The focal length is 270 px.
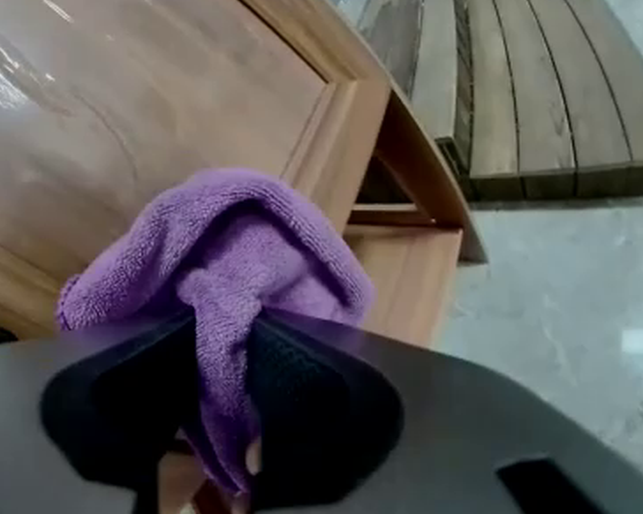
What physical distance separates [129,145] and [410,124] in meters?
0.234

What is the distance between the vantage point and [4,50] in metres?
0.032

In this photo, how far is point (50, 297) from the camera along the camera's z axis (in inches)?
2.90

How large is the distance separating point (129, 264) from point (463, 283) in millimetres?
516

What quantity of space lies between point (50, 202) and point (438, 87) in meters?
0.546

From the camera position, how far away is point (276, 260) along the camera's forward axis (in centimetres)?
10.2

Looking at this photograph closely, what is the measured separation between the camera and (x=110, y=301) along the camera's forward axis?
0.077m

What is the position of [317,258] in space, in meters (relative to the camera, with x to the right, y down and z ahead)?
(-0.002, 0.001, 0.108)

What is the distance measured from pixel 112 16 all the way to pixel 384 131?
0.803 ft

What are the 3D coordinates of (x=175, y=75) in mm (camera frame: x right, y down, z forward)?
(-62, -80, 87)

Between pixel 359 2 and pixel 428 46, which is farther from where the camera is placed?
pixel 359 2

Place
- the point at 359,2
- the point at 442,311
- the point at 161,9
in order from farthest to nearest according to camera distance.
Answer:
the point at 359,2 > the point at 442,311 > the point at 161,9

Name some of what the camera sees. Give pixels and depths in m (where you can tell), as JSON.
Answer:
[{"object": "slatted wooden platform", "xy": [520, 39]}, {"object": "purple cloth", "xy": [228, 251], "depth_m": 0.096}, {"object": "wooden cabinet door", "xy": [98, 110], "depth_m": 0.068}]

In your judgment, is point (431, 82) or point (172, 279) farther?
point (431, 82)

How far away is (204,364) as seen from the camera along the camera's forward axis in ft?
0.306

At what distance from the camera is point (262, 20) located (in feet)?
0.364

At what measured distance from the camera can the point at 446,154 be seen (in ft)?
1.358

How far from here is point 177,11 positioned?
0.256ft
